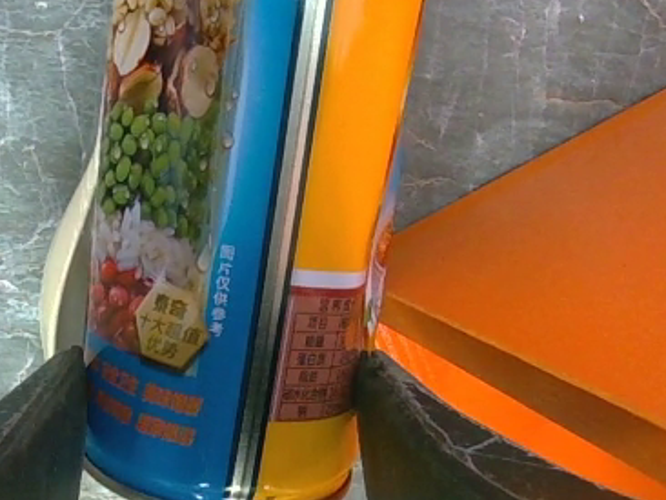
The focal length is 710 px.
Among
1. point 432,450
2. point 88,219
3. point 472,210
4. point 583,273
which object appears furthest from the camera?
point 472,210

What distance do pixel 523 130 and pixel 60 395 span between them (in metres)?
0.16

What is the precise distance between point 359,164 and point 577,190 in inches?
3.15

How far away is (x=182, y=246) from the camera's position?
127mm

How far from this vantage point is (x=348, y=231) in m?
0.13

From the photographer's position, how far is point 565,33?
219mm

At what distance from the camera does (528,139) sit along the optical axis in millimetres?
220

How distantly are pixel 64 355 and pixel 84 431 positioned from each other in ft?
0.05

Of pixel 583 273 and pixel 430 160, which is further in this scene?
pixel 430 160

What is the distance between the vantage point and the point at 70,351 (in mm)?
137

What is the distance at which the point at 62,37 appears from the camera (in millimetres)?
167

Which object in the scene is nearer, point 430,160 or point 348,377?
point 348,377

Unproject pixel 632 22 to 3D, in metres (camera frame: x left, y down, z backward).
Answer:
(-0.087, -0.067, -0.227)

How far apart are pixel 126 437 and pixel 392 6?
9.3 centimetres

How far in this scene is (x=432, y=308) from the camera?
15.4 centimetres

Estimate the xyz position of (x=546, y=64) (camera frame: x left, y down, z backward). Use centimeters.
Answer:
(-6.1, -5.3, -21.8)

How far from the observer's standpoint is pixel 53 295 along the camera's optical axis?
0.557ft

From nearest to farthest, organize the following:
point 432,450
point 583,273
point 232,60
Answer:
point 432,450
point 232,60
point 583,273

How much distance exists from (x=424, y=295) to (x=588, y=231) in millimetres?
37

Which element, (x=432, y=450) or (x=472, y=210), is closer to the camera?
(x=432, y=450)

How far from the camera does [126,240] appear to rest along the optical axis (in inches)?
5.21

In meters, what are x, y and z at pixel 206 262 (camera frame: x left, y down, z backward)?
(0.023, 0.002, -0.126)

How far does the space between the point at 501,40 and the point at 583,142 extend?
0.04 m
